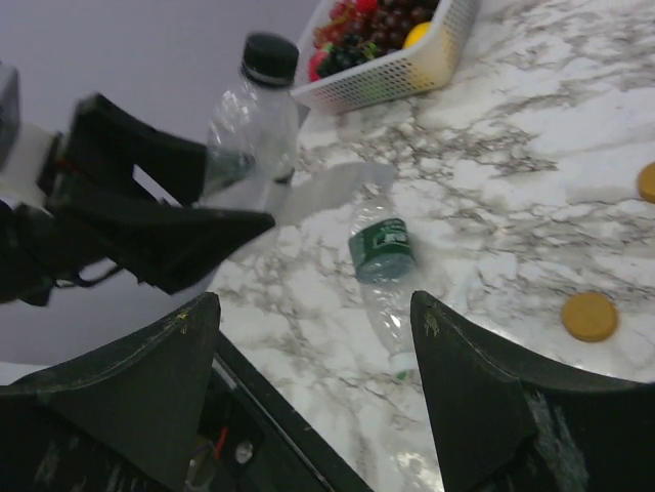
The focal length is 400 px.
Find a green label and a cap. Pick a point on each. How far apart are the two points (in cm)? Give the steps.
Green label: pixel (383, 238), depth ≈ 46.8 cm
Cap: pixel (269, 64), depth ≈ 21.1 cm
Gap across the image ≈ 12.7 cm
Depth gap = 46.8 − 21.1 = 25.7 cm
Total distance = √(gap across the image² + depth gap²) = √(12.7² + 25.7²) = 28.7 cm
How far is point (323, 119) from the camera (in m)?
0.791
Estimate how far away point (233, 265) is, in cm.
77.5
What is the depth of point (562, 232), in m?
0.382
